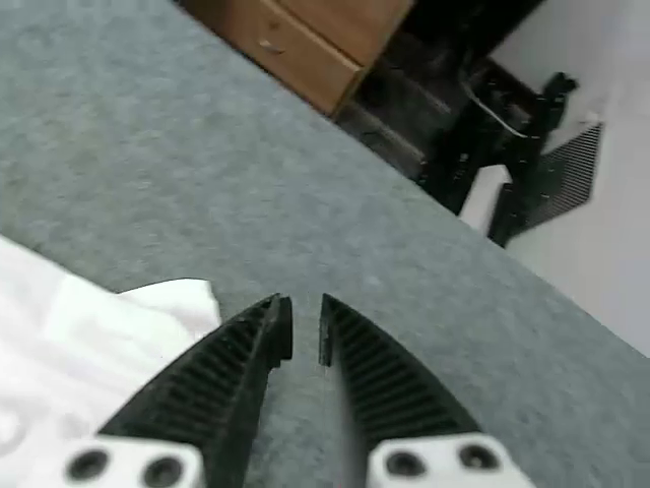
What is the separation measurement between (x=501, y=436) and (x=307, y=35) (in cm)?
99.7

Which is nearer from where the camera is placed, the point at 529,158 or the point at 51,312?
the point at 51,312

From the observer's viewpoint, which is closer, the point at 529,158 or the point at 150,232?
the point at 150,232

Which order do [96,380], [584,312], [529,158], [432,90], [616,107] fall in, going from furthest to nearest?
[432,90] > [529,158] > [616,107] > [584,312] > [96,380]

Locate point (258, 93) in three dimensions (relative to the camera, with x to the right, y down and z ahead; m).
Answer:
(-0.054, -0.128, 0.410)

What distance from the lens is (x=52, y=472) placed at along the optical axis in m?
0.072

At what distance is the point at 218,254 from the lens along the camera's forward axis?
0.350m

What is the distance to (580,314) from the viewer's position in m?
0.428

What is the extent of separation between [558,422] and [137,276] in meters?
0.353

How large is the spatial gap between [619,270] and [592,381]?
446 millimetres

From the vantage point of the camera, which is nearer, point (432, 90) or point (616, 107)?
point (616, 107)

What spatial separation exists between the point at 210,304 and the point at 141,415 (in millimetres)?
254

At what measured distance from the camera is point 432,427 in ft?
0.279

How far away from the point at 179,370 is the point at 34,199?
288 mm

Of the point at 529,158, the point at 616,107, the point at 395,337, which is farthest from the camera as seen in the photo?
the point at 529,158

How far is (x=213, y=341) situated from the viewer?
10.8cm

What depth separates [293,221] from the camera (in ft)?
1.238

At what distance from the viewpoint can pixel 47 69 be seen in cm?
36.0

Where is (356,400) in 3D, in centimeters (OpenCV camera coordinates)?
(0.8, 3.3, 9.3)

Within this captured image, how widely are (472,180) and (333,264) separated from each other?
37.43 inches

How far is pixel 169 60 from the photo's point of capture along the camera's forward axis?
1.297 feet

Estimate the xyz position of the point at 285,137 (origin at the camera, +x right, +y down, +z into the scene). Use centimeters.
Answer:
(-2.9, -8.7, 40.2)

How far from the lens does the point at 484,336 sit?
1.287 feet
